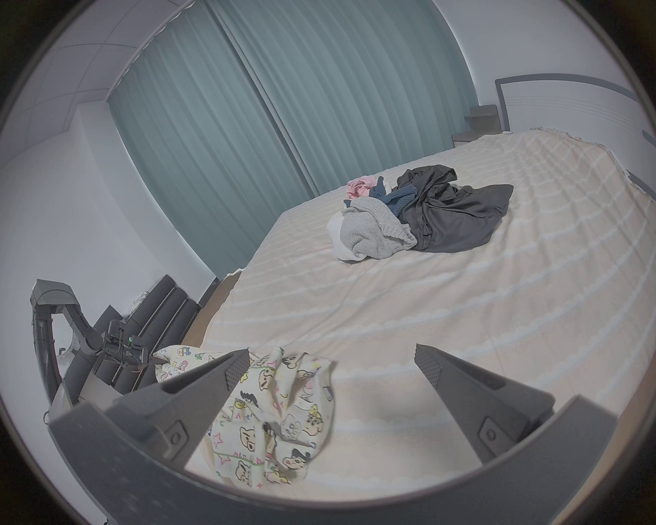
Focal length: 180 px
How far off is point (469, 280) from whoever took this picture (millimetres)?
About 269 mm
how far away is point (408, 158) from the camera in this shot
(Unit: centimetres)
About 129.5 cm
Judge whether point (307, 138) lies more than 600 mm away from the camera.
Yes
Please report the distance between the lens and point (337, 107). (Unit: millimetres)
About 1078 mm
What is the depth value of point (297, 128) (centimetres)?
About 117.8 cm
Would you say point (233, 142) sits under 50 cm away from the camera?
No
